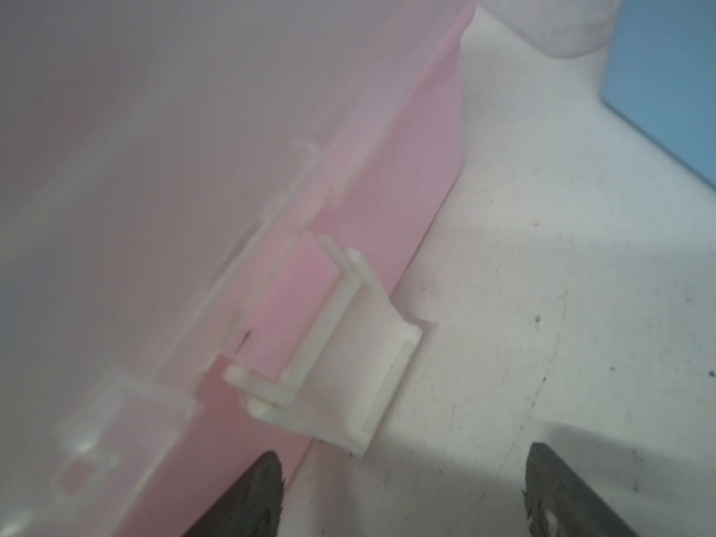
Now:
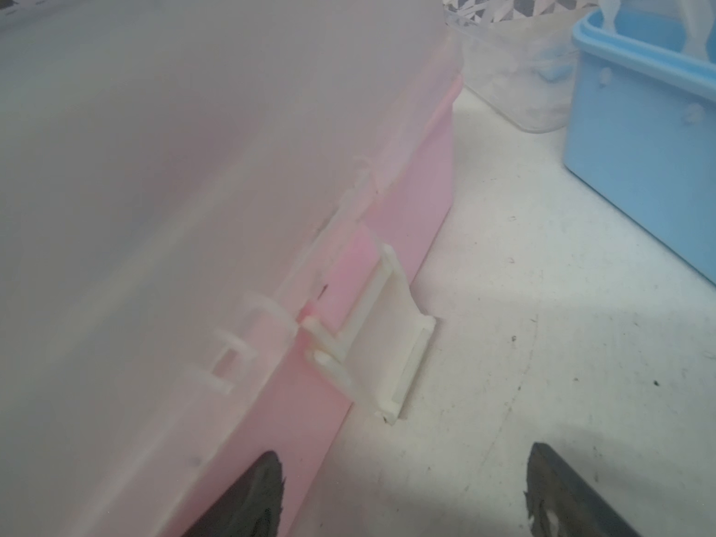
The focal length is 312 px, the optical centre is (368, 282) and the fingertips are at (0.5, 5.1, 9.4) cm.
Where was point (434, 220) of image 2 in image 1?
[434, 197]
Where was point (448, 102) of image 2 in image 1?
[452, 38]
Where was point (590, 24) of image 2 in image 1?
out of view
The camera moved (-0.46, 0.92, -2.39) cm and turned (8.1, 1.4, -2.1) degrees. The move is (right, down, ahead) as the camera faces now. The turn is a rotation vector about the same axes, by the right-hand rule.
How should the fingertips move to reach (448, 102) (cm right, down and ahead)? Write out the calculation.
Match in image 1: (452, 38)
Lens distortion: small
With the camera's turn undone = (452, 38) rotated by (-8.1, -1.4, 2.1) degrees = (444, 106)
Disparity in x = 444 - 448 = -4 px, too small to triangulate
Estimated depth ≈ 15.2 cm
Right of the camera ≈ 3.9 cm
Down from the camera ≈ -8.2 cm
From the fingertips = (right, down, depth) - fingertips = (3.9, -8.2, 15.2) - (0.5, 5.1, 9.4) = (3.4, -13.3, 5.8) cm
Would the fingertips close on that exact spot? no
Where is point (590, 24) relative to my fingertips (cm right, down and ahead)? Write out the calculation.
Match in image 1: out of view, so can't triangulate
Estimated depth ≈ 15.8 cm
Right of the camera ≈ 11.2 cm
Down from the camera ≈ -12.2 cm
From the fingertips = (right, down, depth) - fingertips = (11.2, -12.2, 15.8) - (0.5, 5.1, 9.4) = (10.7, -17.3, 6.4) cm
Would the fingertips close on that exact spot? no
